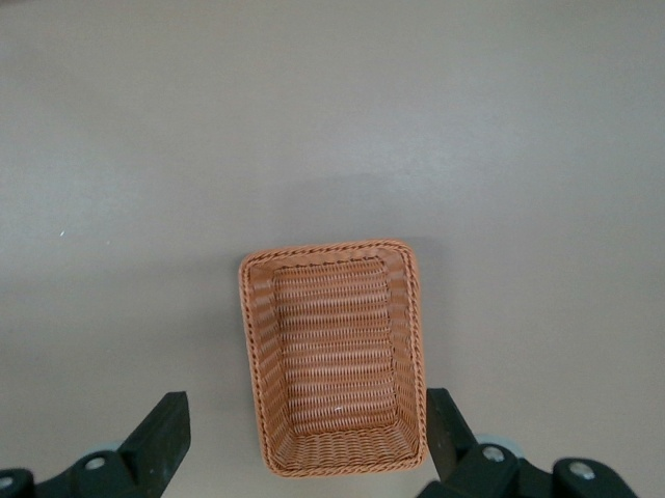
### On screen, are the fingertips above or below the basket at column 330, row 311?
below

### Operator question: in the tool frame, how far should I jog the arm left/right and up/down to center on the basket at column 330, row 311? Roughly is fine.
right 1 cm; down 8 cm

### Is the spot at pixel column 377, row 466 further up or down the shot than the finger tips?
down

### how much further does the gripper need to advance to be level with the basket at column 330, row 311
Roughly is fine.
roughly 44 cm

